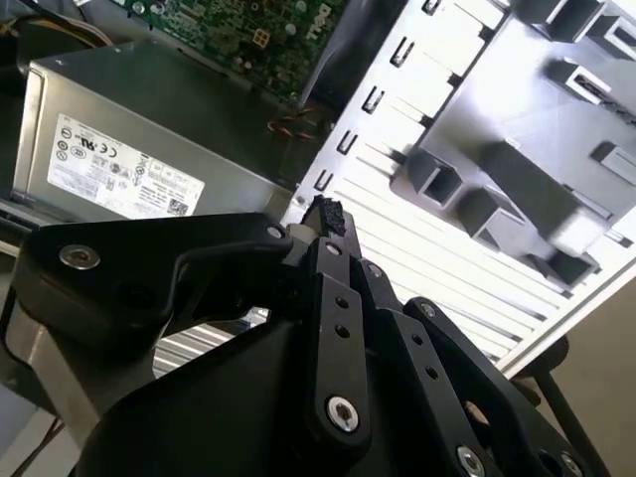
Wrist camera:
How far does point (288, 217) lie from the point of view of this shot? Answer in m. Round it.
0.20
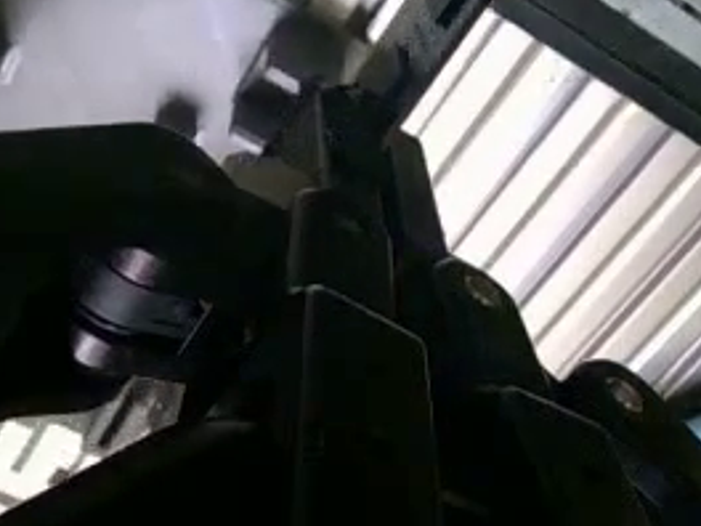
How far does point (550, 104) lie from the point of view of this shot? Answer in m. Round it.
0.38
